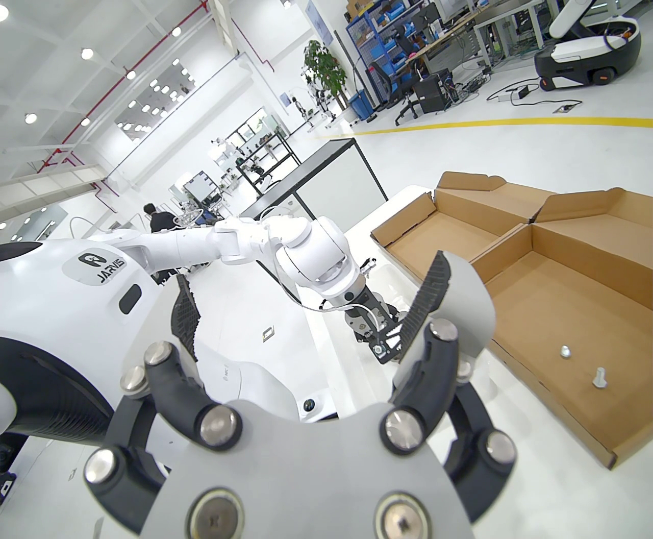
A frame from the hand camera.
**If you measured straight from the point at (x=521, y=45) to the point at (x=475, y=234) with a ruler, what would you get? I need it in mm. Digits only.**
4523

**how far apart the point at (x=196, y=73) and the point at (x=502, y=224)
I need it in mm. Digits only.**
6780

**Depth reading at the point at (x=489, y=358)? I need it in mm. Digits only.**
389

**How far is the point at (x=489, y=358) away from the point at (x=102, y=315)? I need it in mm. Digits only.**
582

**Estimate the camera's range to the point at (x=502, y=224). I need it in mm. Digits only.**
516

